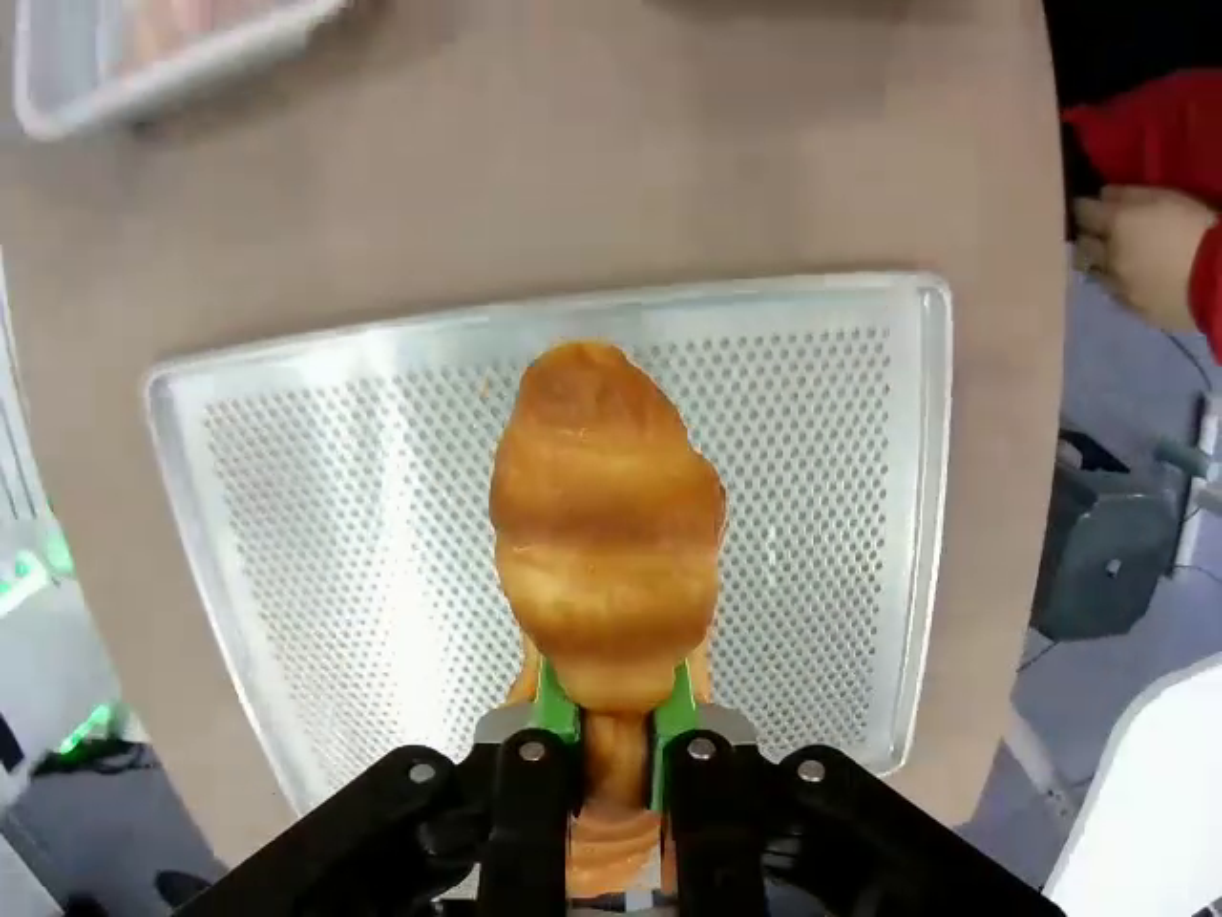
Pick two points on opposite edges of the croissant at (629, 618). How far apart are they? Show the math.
True size ≈ 3.4 cm
Opposite edges: (518, 618), (711, 618)
Apparent size = 711 - 518 = 193 px
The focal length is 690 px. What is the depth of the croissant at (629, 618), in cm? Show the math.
Depth = focal length * true size / apparent size = 690 * 3.4 / 193 = 12.2 cm
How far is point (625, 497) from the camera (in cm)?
11.3
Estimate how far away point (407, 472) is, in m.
0.329
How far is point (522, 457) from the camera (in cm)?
11.8
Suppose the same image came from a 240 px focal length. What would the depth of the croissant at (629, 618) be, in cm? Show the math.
Depth = focal length * true size / apparent size = 240 * 3.4 / 193 = 4.2 cm
